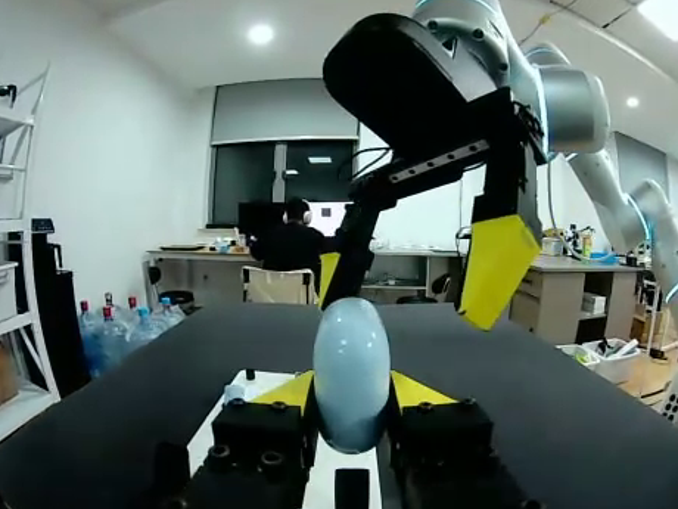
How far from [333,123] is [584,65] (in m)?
2.462

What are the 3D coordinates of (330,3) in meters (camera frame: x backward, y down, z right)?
(-1.605, -1.704, -0.074)

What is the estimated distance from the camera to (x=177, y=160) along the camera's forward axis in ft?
8.941

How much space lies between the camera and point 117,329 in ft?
4.437

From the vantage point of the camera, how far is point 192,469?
0.583 feet

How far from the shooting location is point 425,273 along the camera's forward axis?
2561 mm

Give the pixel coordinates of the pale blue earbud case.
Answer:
[351, 366]

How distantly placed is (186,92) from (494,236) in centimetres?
352.9

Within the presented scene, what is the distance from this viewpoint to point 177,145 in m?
2.681

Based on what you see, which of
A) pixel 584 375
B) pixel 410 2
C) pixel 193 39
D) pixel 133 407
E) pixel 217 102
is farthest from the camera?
pixel 217 102

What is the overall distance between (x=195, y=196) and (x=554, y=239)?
337.5 centimetres

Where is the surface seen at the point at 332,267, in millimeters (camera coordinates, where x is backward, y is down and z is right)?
(-182, 8, -4)

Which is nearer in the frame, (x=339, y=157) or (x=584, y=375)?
(x=584, y=375)

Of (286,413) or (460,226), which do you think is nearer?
(286,413)

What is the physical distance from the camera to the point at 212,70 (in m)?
2.414

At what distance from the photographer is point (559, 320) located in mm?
1507

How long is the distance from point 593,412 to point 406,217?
2645mm

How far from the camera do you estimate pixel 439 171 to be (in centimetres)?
17.5
